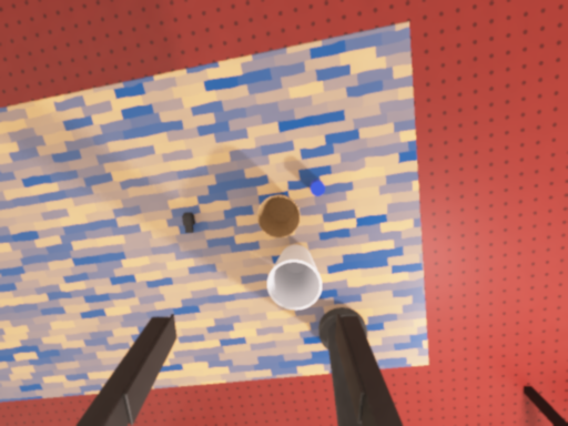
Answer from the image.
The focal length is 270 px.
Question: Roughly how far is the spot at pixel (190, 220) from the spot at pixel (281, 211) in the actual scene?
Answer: 16.1 cm

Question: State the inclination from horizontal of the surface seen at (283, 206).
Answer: 0 degrees

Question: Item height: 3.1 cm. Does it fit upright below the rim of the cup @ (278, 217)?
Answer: yes

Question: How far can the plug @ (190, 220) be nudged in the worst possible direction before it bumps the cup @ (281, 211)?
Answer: 12.8 cm

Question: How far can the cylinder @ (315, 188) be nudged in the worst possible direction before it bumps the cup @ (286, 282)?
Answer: 9.4 cm

